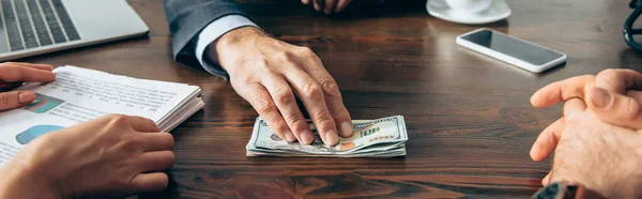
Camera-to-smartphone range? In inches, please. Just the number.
39.8
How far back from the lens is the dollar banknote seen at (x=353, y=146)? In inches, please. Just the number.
31.5
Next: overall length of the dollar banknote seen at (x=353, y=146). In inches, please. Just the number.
6.0
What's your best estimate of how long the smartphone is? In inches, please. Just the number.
5.2
